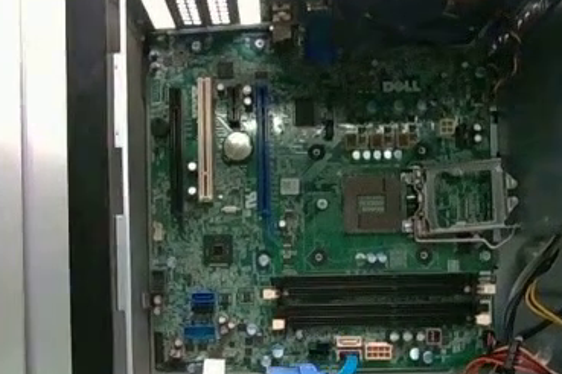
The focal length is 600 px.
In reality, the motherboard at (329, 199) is 24.5 cm wide.
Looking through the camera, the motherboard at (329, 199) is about 42.9 cm away.
